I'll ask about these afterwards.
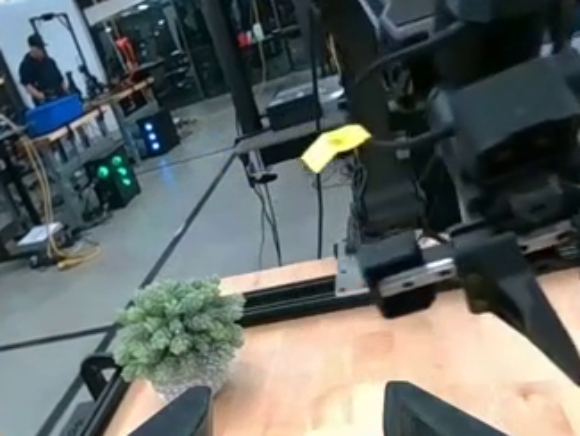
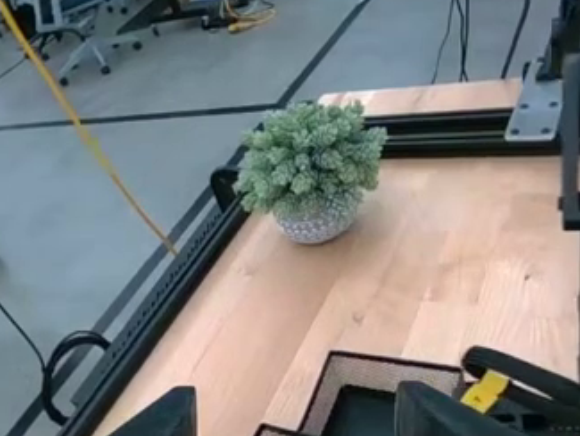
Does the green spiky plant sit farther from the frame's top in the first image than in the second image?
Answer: yes
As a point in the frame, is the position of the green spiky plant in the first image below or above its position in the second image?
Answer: below
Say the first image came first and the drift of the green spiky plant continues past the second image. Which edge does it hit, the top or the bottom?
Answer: the top
